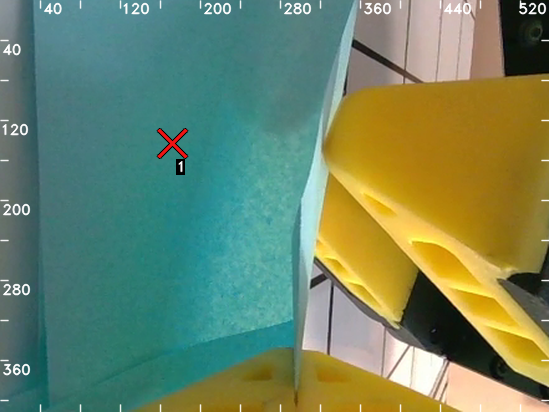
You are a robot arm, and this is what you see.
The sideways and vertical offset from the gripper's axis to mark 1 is 2.7 cm to the left and 3.2 cm up.
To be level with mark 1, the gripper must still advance 4.0 cm.
